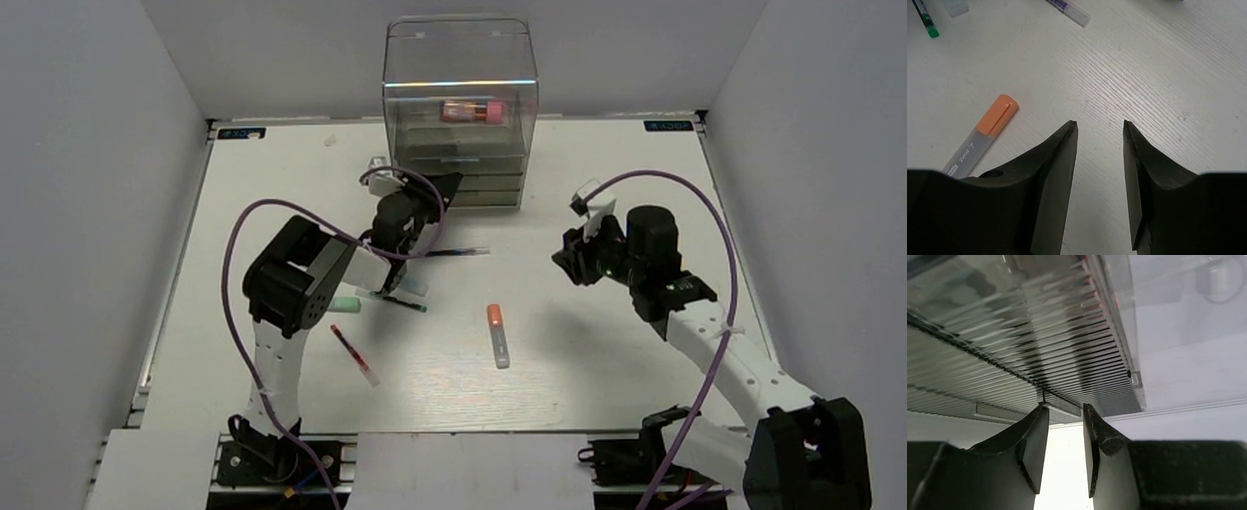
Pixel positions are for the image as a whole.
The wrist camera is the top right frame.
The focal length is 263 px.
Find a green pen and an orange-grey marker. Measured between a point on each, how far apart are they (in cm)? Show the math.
Green pen: pixel (917, 1), depth ≈ 30.7 cm
Orange-grey marker: pixel (979, 138), depth ≈ 26.8 cm
Difference in the image plane ≈ 18.3 cm
Depth difference = 30.7 − 26.8 = 3.9 cm
Total distance = √(difference in the image plane² + depth difference²) = √(18.3² + 3.9²) = 18.7 cm
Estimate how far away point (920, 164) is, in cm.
27.4
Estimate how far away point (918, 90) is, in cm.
29.1
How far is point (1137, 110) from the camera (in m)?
0.288
